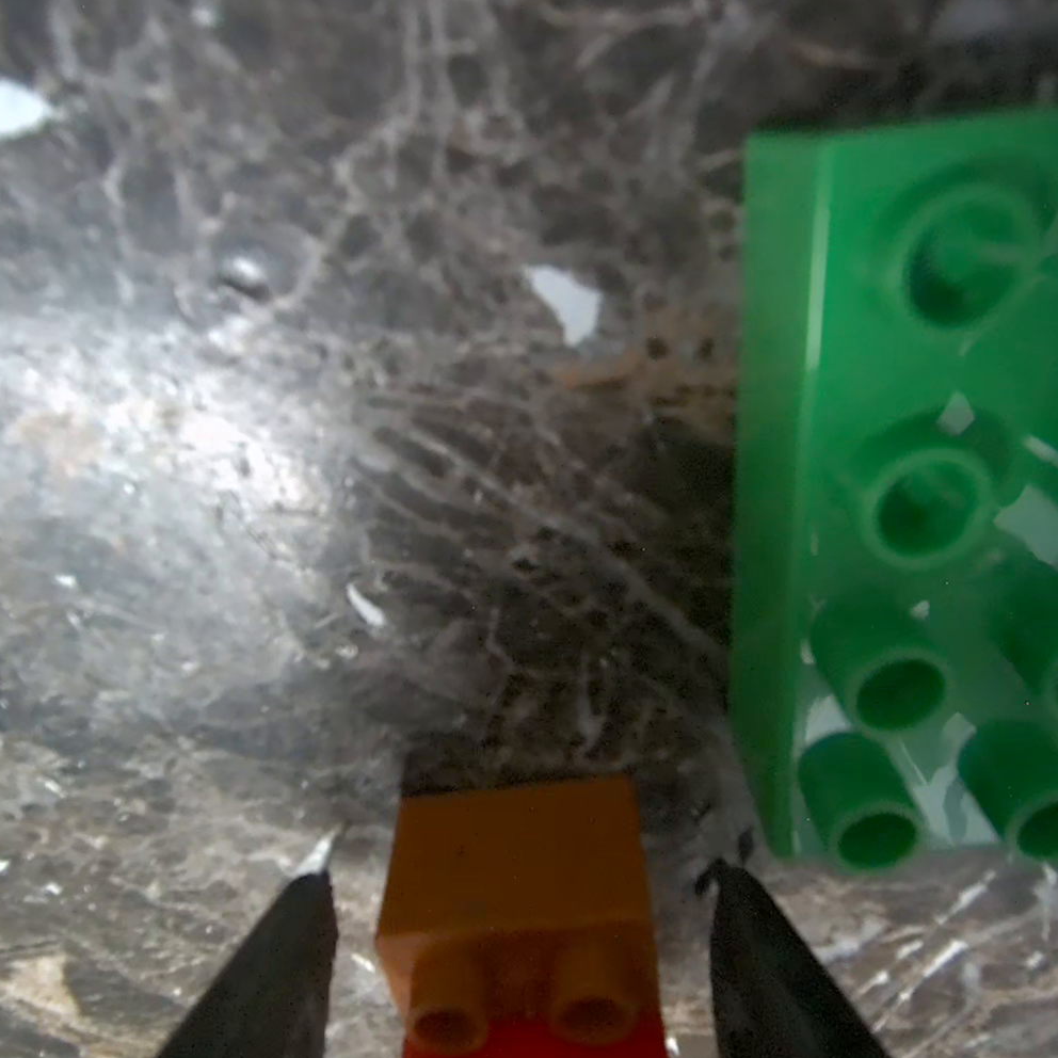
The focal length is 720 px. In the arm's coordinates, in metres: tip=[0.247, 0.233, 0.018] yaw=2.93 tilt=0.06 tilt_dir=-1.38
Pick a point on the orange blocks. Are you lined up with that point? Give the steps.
Orange blocks: at (515, 874)
Where the gripper would land: (515, 910)
Gap right in the picture ≈ -0.001 m
Gap up in the picture ≈ 0.013 m
Picture right, in the arm's axes = (cos(yaw), sin(yaw)) = (cos(2.93), sin(2.93)) = (-0.978, 0.210)
Picture up, in the arm's axes = (-sin(yaw), cos(yaw)) = (-0.210, -0.978)
Move = gap right · picture right + gap up · picture up = -0.001 · (-0.978, 0.210) + 0.013 · (-0.210, -0.978) = (-0.002, -0.013) m
Goal = tip + move = (0.247, 0.233) + (-0.002, -0.013) = (0.245, 0.220) m
Distance to move = √((-0.002)² + (-0.013)²) = 0.013 m
Lined up (within 0.02 m)? 0.013 < 0.02, so yes
